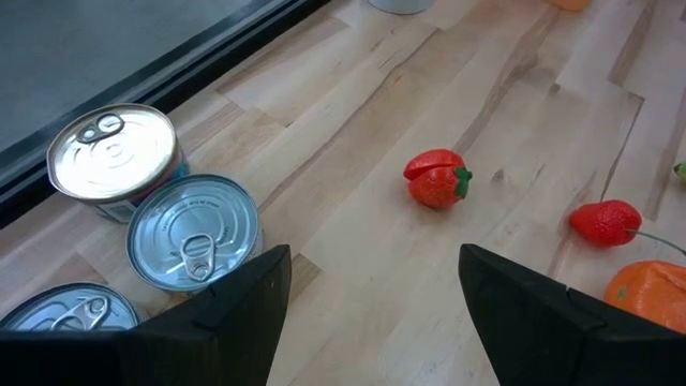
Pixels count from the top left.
From the camera's view, does the strawberry at pixel column 606, row 221 add to the count of things on the gripper's right side?
Yes.
In a list sorted by increasing x-coordinate, would an object exactly at the image centre come after or before the orange at pixel column 646, row 287?
Before.
Told to pick the object farther left in the photo, which should the robot choose: the small red fruit at pixel column 434, row 159 or the strawberry at pixel column 606, row 221?
The small red fruit.
As the camera sees it, on which side, left or right, is the small red fruit at pixel column 434, row 159 free to be touched without a sideways swipe also catching the orange at pixel column 646, row 287?
Left.
